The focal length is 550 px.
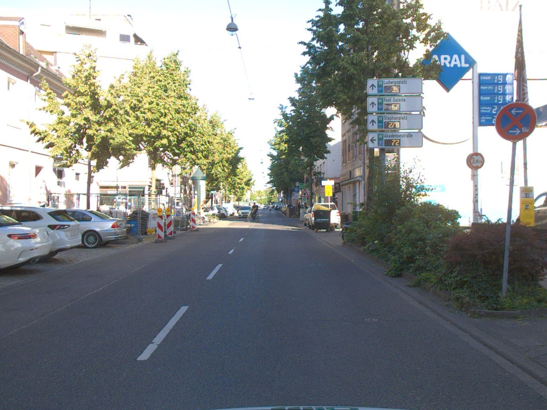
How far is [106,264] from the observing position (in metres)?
15.2

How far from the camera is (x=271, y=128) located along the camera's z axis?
4555 centimetres

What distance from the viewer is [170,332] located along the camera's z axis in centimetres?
676

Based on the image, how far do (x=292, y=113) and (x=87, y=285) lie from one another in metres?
38.1

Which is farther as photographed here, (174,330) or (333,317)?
(333,317)

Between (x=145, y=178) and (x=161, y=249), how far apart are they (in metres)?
37.3

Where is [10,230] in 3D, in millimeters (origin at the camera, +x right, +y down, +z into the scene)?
(-5848, 550, 12429)

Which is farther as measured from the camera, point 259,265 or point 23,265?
point 259,265

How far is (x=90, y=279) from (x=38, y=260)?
145cm

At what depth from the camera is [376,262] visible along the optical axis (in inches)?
587

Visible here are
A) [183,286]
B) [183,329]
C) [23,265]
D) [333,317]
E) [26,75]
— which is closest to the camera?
[183,329]

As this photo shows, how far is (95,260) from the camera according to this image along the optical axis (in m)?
16.2

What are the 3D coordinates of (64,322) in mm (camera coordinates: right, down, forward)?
(-2841, 1523, 7596)

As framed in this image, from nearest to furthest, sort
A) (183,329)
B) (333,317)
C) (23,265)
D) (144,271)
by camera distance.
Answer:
1. (183,329)
2. (333,317)
3. (23,265)
4. (144,271)

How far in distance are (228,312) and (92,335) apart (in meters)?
2.01

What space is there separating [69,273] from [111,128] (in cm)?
1036

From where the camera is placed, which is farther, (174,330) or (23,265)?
(23,265)

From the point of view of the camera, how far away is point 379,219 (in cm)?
1610

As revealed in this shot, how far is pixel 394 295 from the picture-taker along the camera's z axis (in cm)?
971

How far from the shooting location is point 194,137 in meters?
37.4

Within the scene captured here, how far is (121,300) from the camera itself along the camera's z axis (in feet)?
30.5

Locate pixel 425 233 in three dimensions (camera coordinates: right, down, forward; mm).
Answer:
(3249, 585, 11711)

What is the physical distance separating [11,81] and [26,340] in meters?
23.6
